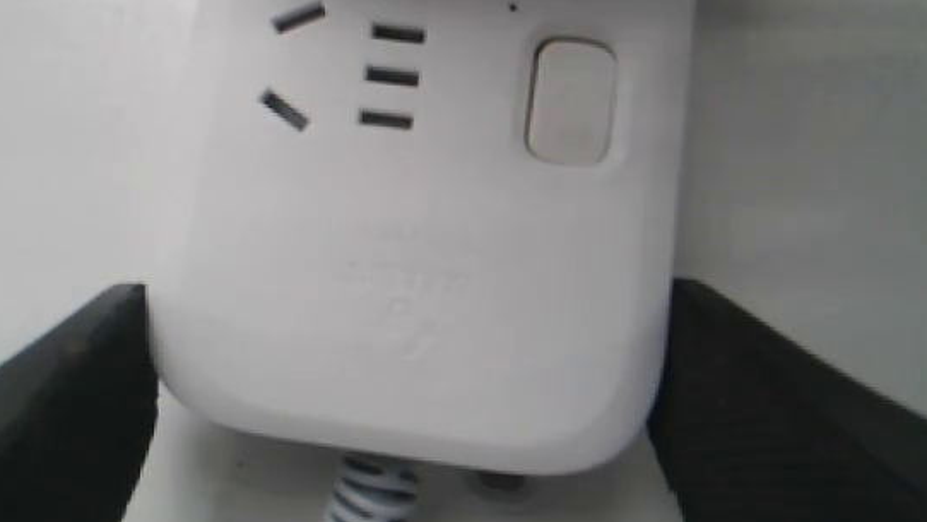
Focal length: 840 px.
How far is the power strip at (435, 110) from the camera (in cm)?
11.0
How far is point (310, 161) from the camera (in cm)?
10.7
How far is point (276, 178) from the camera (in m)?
0.107
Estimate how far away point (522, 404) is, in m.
0.104
